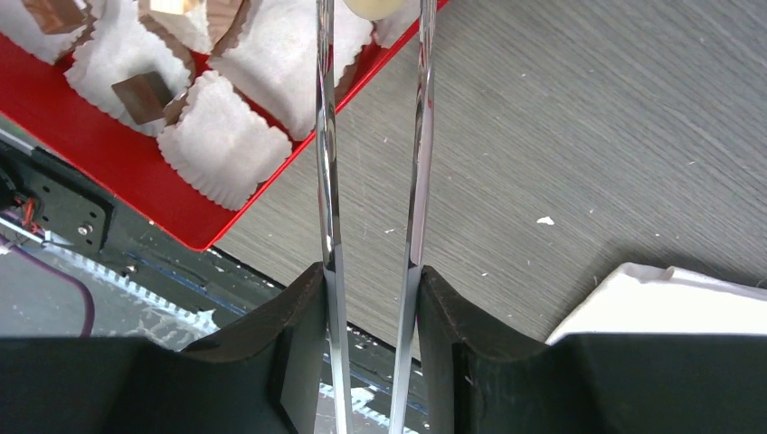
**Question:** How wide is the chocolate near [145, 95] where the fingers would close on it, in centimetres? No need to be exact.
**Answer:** Close to 3 cm.

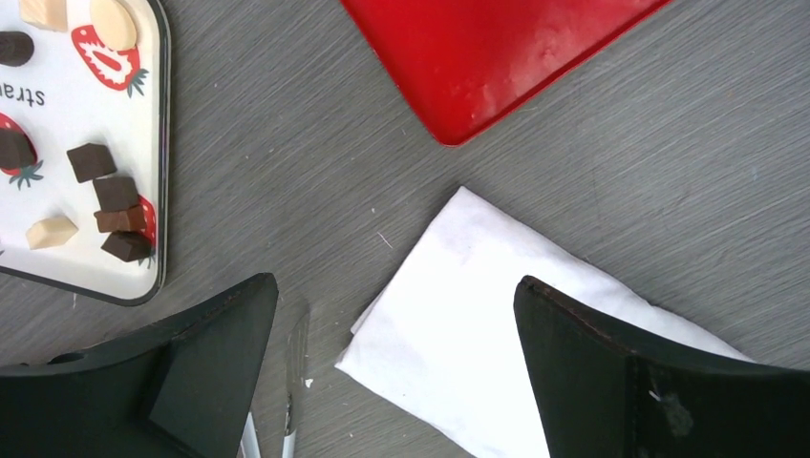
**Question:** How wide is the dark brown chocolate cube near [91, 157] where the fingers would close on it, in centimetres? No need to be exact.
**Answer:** Close to 3 cm.

